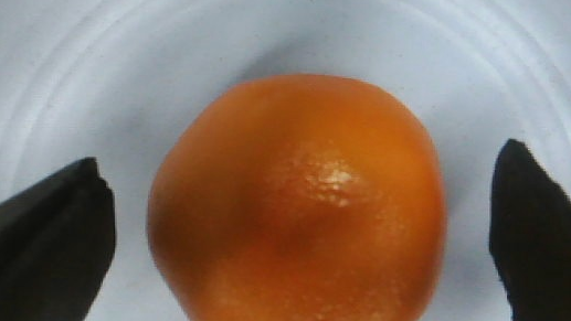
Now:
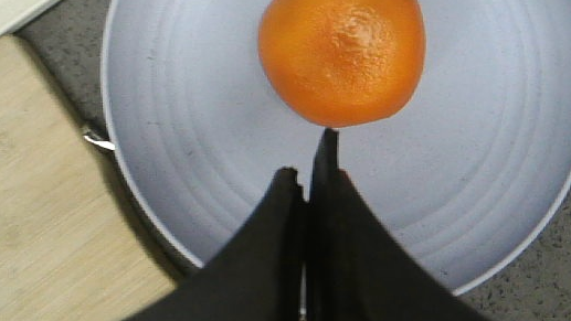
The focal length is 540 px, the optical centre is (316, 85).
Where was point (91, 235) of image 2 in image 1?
out of view
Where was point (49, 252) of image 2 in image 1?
out of view
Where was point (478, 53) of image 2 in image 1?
hidden
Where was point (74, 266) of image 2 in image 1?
out of view
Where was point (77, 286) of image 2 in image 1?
out of view
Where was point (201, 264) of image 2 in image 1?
out of view
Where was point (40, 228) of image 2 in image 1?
out of view
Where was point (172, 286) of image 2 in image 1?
out of view
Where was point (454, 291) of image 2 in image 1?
out of view
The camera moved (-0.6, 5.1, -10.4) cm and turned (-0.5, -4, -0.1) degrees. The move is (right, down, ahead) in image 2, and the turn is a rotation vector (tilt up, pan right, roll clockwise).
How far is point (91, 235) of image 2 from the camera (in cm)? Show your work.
Same point in image 1: out of view, so can't triangulate
Depth: about 25.3 cm
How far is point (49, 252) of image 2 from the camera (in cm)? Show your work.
Same point in image 1: out of view, so can't triangulate
Depth: about 25.2 cm
